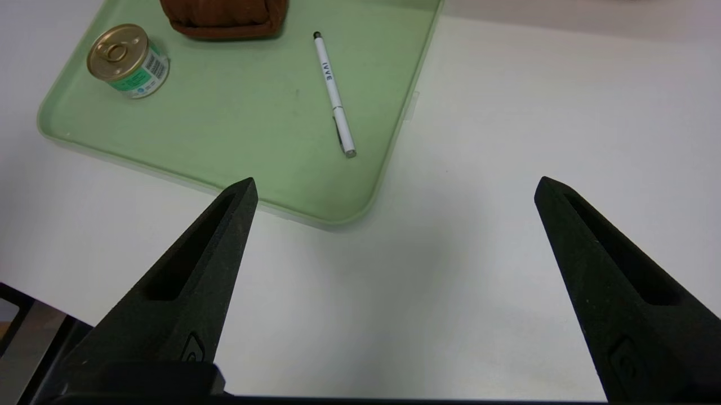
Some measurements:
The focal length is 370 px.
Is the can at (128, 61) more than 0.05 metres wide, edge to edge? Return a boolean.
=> True
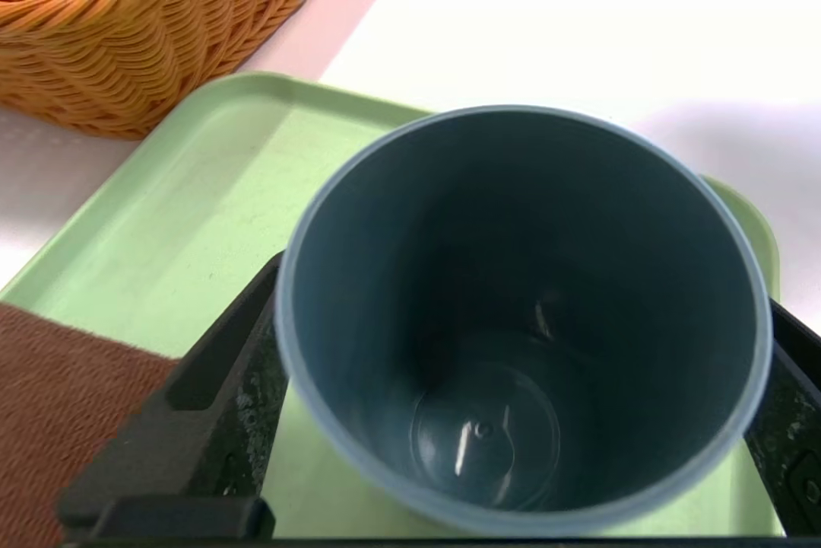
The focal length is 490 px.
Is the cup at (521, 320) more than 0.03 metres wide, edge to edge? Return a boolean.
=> True
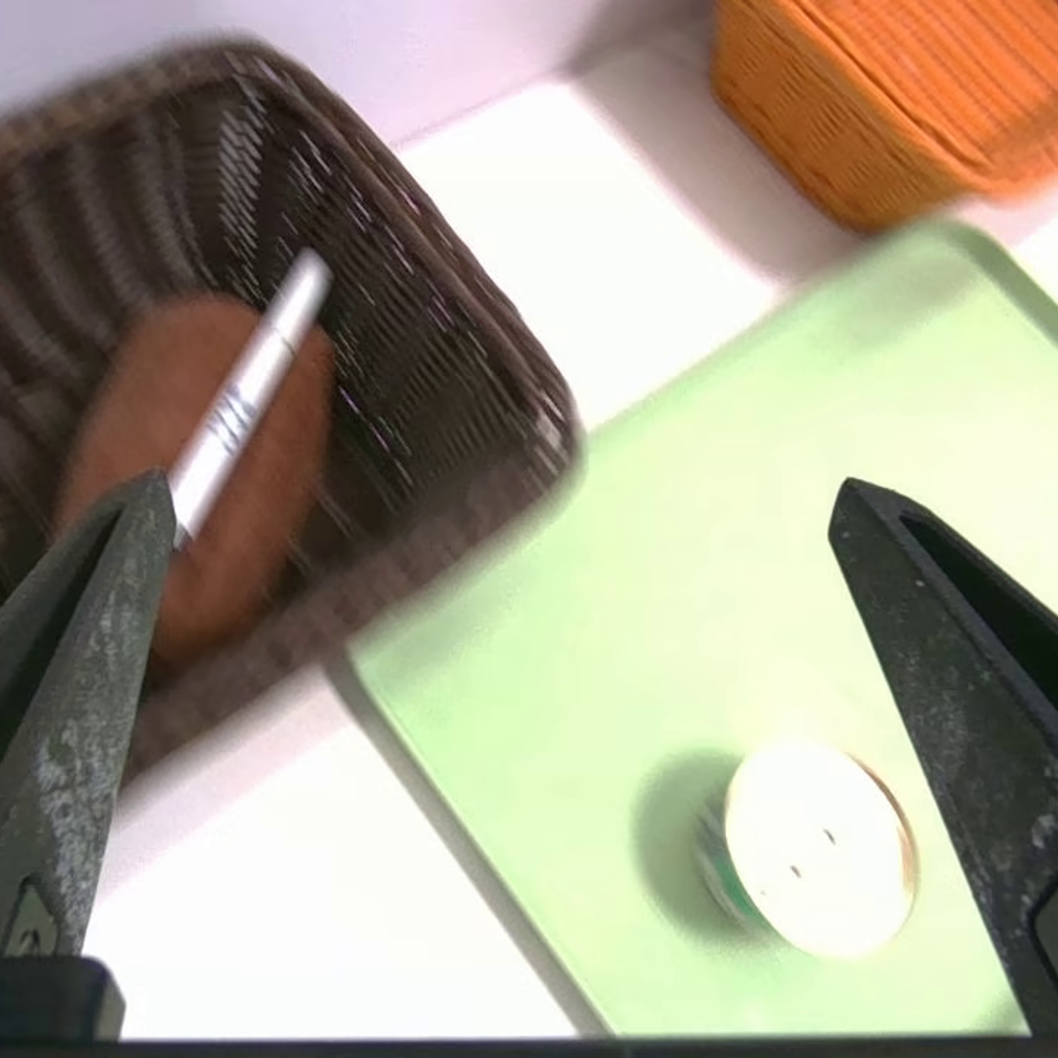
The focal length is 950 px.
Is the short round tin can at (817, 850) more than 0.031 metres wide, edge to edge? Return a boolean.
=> True
